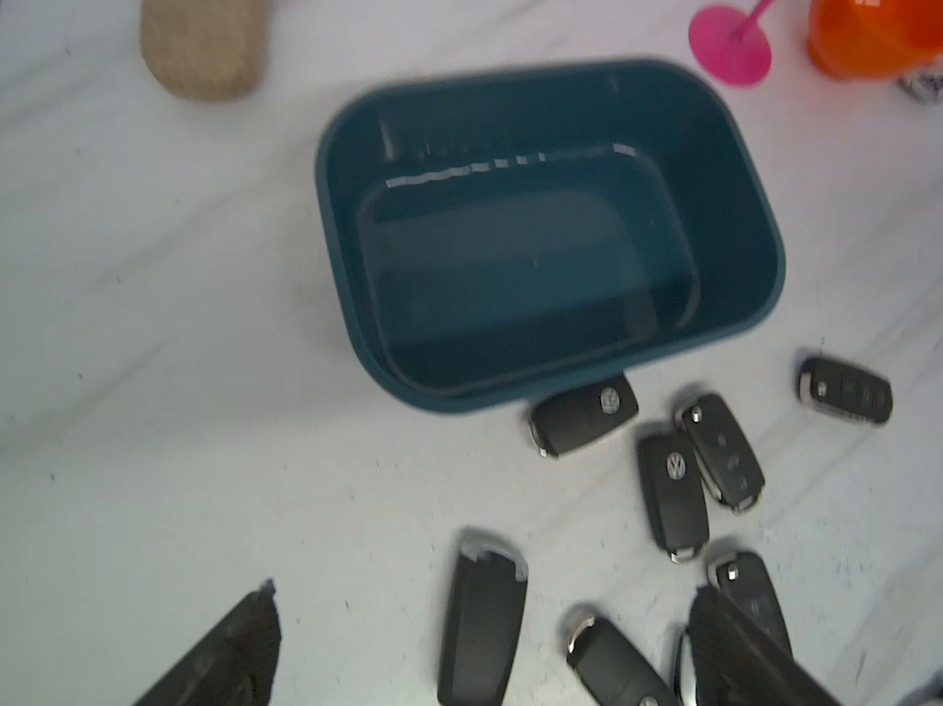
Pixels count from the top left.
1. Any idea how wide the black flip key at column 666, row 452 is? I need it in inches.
~1.4 inches
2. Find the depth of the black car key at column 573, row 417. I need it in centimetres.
~27.0 centimetres
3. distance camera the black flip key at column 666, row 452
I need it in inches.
~10.8 inches
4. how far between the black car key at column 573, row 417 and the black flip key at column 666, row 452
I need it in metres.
~0.059 metres
